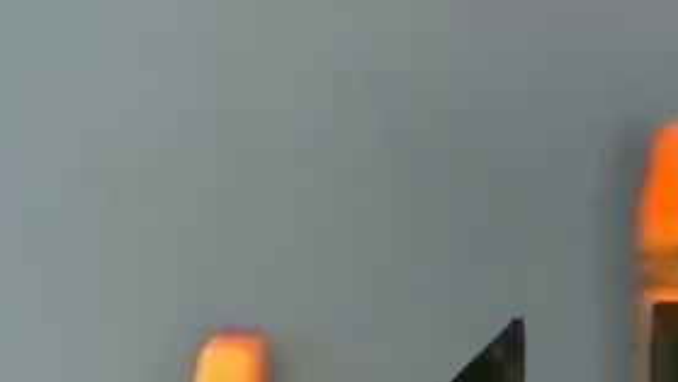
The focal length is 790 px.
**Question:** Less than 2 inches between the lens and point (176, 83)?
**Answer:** No

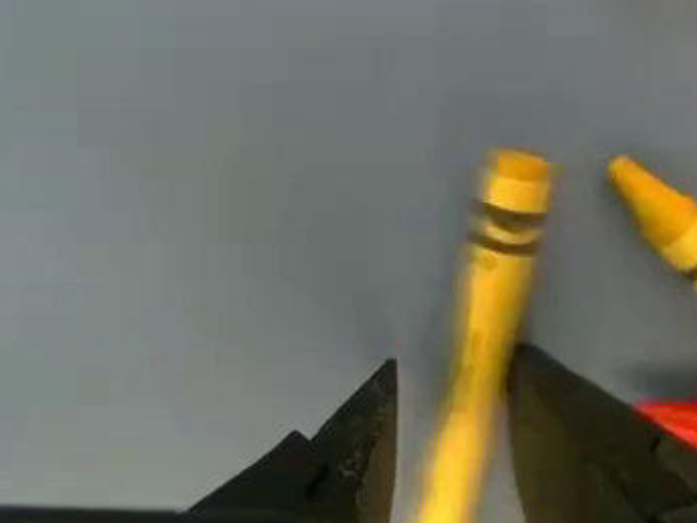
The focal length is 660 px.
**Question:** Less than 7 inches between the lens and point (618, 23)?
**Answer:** Yes

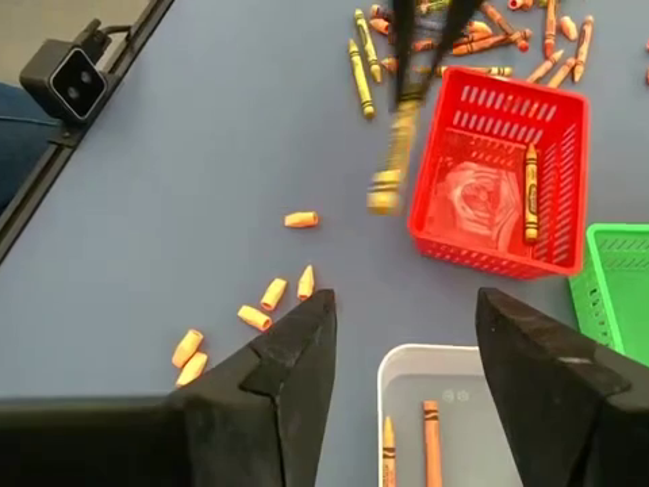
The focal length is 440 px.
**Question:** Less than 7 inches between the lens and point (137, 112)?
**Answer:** No

